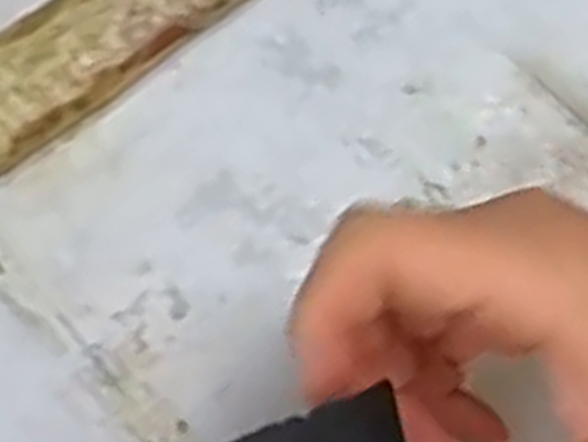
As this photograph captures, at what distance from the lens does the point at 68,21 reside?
1.385 feet

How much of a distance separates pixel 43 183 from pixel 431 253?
0.604 ft

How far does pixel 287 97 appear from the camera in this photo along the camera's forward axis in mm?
438

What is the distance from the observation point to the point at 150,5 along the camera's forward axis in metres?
0.42

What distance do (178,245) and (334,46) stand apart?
0.09 meters

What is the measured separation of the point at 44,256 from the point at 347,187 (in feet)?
0.35

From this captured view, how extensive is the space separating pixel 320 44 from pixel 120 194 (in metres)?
0.09

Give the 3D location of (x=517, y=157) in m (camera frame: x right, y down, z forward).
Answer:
(0.077, -0.022, 0.436)

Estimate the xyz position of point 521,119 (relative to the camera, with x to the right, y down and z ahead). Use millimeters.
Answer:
(79, -36, 439)

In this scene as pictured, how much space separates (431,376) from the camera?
0.35 m

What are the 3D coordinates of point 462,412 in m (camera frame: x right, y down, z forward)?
(0.047, 0.053, 0.356)

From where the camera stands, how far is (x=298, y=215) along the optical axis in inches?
16.95

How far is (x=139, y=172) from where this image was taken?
0.43 metres

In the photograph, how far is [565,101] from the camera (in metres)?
0.44

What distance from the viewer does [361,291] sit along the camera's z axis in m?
0.30

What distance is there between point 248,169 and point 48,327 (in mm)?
86

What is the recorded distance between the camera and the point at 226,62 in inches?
17.33

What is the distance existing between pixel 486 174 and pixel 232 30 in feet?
0.34
